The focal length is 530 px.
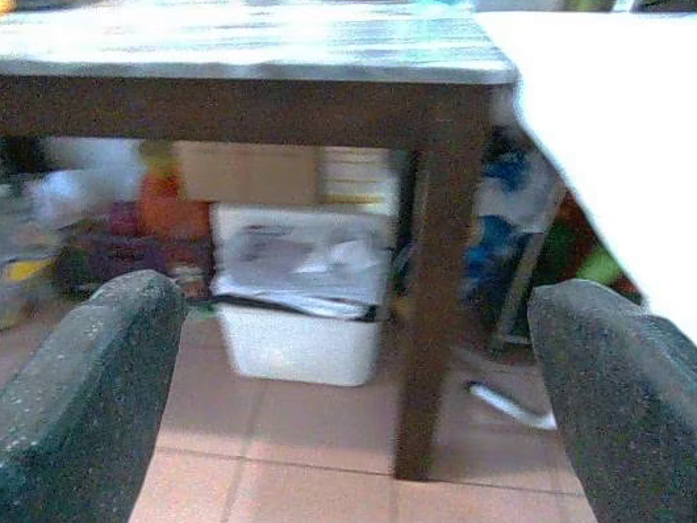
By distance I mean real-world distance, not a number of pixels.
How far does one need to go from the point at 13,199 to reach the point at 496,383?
1.08 metres

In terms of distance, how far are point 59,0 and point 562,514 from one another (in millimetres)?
1087

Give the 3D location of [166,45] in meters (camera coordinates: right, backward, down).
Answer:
(-0.189, -0.547, -0.224)

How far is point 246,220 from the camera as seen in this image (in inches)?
42.34

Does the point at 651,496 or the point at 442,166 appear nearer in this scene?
the point at 651,496

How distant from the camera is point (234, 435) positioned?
37.26 inches

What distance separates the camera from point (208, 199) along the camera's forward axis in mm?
1089

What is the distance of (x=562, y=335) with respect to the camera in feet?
0.30

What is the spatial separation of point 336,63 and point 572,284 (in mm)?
440

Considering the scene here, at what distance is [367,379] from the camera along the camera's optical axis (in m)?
1.05

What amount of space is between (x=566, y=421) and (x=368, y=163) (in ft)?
3.22

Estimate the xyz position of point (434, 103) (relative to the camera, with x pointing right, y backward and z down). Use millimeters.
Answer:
(83, -523, -153)

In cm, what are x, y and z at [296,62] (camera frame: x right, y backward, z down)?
(-4.9, -49.6, -18.5)

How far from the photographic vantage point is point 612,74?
0.47 m

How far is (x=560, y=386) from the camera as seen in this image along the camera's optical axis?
3.67 inches

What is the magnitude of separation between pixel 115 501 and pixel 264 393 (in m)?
0.98

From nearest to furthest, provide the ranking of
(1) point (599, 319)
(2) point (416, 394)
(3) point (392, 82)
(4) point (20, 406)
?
(4) point (20, 406), (1) point (599, 319), (3) point (392, 82), (2) point (416, 394)

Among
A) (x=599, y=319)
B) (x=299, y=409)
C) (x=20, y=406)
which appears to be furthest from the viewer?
(x=299, y=409)

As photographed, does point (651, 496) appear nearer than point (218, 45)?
Yes

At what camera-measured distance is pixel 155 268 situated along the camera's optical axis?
1192mm

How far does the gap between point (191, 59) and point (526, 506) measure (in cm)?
81.2

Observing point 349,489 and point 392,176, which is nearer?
point 349,489

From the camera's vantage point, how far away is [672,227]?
301 mm
